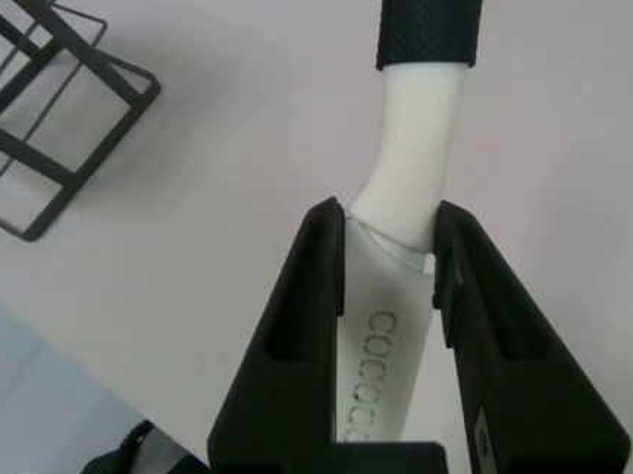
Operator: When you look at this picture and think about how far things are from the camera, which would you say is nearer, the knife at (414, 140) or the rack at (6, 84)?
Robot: Should be the knife.
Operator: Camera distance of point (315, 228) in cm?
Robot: It's about 10.4 centimetres away.
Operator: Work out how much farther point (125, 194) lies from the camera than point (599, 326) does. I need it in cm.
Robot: The gap is 8.6 centimetres.
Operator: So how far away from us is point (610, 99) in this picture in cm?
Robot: I'd estimate 26.1 centimetres.
